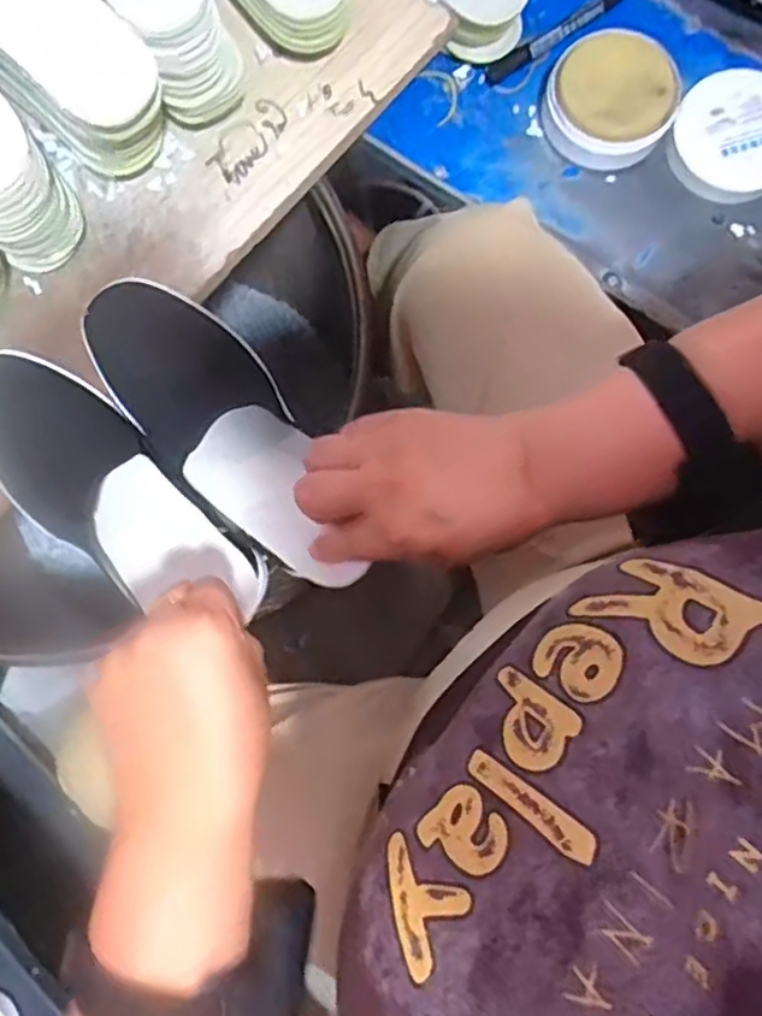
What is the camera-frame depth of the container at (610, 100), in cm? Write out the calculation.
Edge pixels: (610, 28), (610, 172)
Actual span across the view: about 11.9 cm
Span in the image = 172 - 28 = 144 px
Focal length: about 730 px
Depth = focal length * actual span / span in the image = 730 * 11.9 / 144 = 60.3 cm
